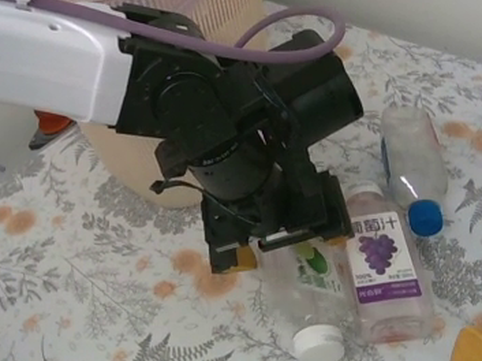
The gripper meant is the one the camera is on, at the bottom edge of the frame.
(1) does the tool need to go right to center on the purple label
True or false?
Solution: True.
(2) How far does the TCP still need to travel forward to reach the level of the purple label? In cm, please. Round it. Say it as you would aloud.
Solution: Twenty-nine centimetres.
